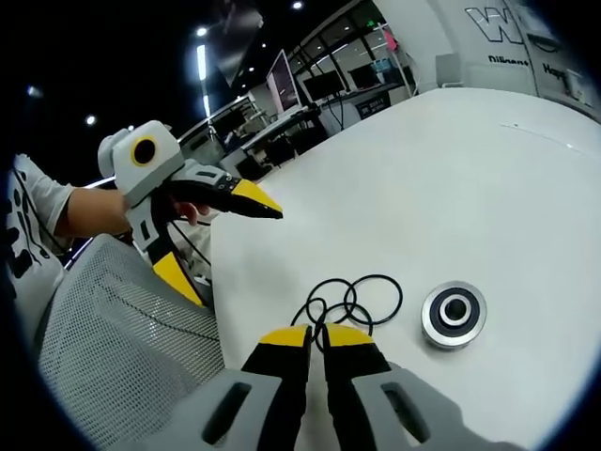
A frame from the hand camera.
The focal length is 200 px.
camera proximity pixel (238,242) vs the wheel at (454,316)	The wheel at (454,316)
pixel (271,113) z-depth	3955 millimeters
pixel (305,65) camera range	3282 millimeters
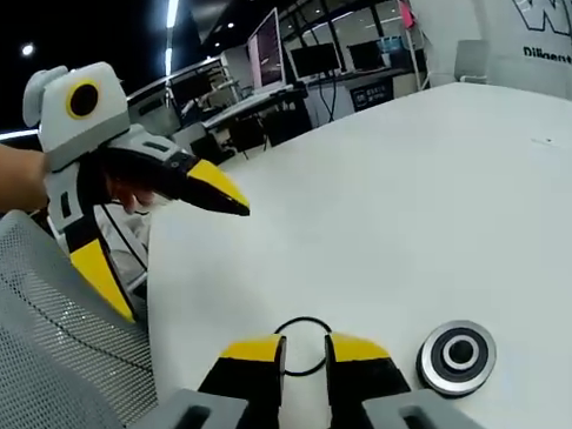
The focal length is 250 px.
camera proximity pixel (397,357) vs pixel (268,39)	Pixel (397,357)
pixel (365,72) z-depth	1913 millimeters
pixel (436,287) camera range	143 millimeters
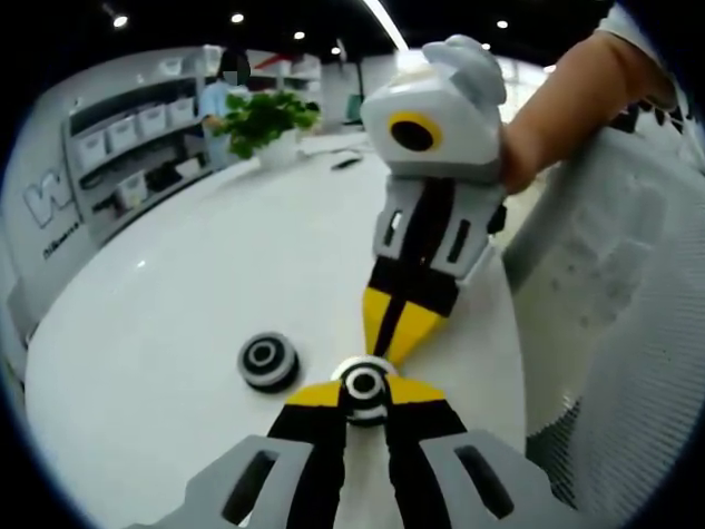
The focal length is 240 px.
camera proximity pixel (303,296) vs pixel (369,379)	Pixel (369,379)
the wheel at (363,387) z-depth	124 millimeters
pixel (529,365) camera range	825 millimeters
